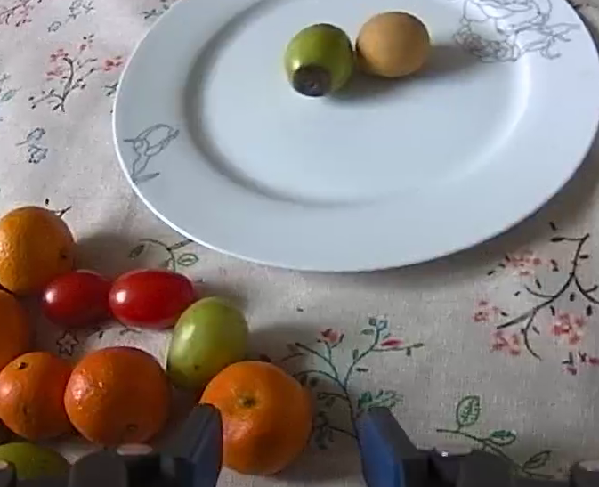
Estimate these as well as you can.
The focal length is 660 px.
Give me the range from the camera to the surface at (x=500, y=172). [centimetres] 22.7
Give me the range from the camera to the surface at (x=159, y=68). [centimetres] 29.0
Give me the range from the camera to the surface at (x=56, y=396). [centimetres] 19.4
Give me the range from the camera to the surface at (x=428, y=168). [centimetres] 24.0
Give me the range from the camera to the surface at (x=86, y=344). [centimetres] 22.6
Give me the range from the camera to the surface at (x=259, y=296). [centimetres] 22.6
